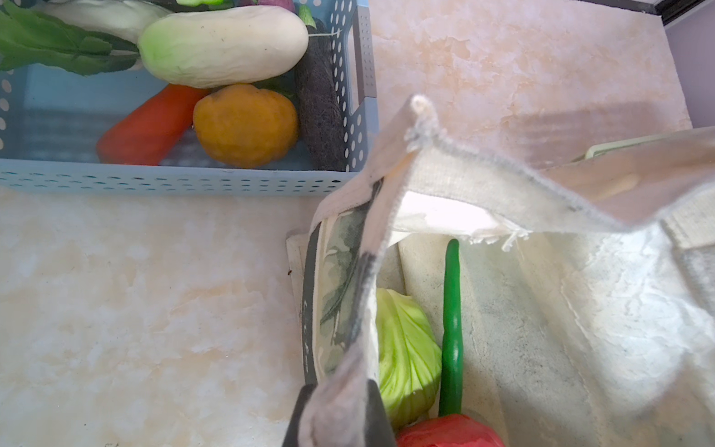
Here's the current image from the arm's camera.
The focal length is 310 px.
(1) Compare the depth of the spot at (421, 43) and the blue basket at pixel (128, 177); which is closer to the camera? Use a full sentence.
Solution: Between the spot at (421, 43) and the blue basket at pixel (128, 177), the lens is nearest to the blue basket at pixel (128, 177).
(2) depth of the spot at (118, 142)
Use inches. Use a full sentence.
Solution: The z-distance from the camera to the spot at (118, 142) is 9in.
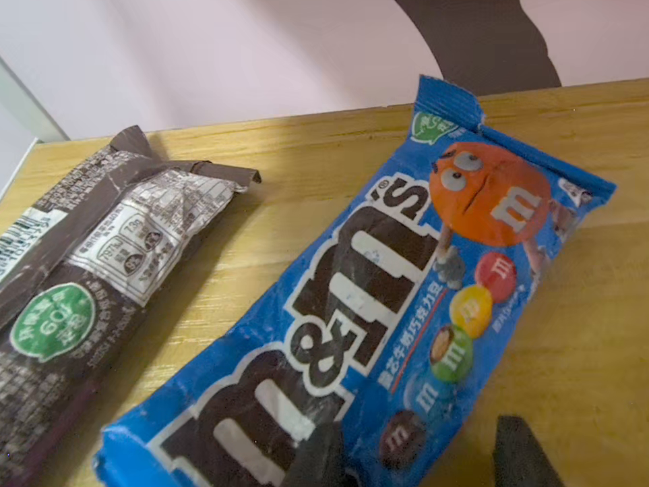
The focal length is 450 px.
(3) Compare the depth of the spot at (17, 182) and the spot at (176, 108); which is closer to the camera? Use a full sentence.
Solution: Between the spot at (17, 182) and the spot at (176, 108), the lens is nearest to the spot at (17, 182).
(4) depth of the spot at (377, 361)
Use inches. Use a full sentence.
Solution: The z-distance from the camera to the spot at (377, 361) is 4in.
